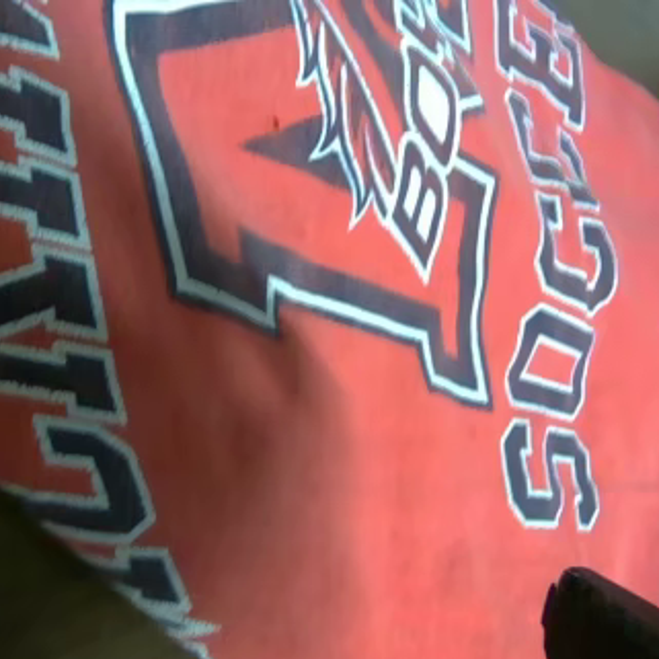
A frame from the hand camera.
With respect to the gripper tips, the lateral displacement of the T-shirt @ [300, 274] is 0.008m right.
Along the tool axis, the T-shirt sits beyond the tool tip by 0.063m.
